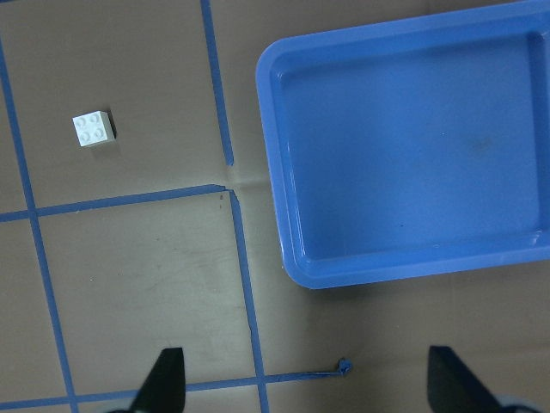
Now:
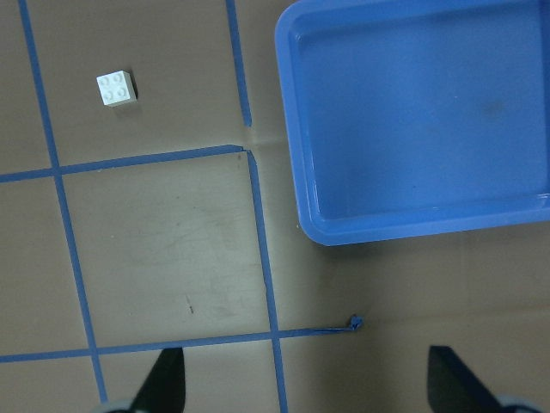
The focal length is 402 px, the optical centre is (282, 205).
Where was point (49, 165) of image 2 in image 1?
[25, 207]
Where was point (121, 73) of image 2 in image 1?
[98, 113]
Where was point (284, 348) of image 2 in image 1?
[270, 394]
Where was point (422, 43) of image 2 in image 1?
[407, 80]
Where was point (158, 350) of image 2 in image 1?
hidden
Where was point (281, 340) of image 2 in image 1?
[267, 385]
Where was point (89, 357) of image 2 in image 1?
[68, 405]
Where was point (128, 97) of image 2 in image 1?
[105, 138]
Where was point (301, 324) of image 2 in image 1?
[287, 369]
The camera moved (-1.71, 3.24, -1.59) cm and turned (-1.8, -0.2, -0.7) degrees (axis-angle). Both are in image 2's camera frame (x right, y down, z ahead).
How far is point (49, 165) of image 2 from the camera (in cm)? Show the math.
Match in image 1: (25, 207)
Lens distortion: small
Without the rotation = (25, 207) rotated by (1.8, 0.2, 0.7) degrees = (27, 191)
Disparity in y = 191 - 165 = 26 px
Pixels from centre = 191 - 205 = -14 px
Depth = (focal length * move down - pixels from centre * move ahead) / disparity = (402 * 3.24 - (-14) * (-1.59)) / 26 = (1302.48 - 22.26) / 26 = 1280.22 / 26 = 49.2 cm
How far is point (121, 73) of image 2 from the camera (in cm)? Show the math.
Match in image 1: (98, 113)
Lens distortion: small
Without the rotation = (98, 113) rotated by (1.8, 0.2, 0.7) degrees = (99, 98)
Disparity in y = 98 - 73 = 25 px
Pixels from centre = 98 - 205 = -107 px
Depth = (focal length * move down - pixels from centre * move ahead) / disparity = (402 * 3.24 - (-107) * (-1.59)) / 25 = (1302.48 - 170.13) / 25 = 1132.35 / 25 = 45.3 cm
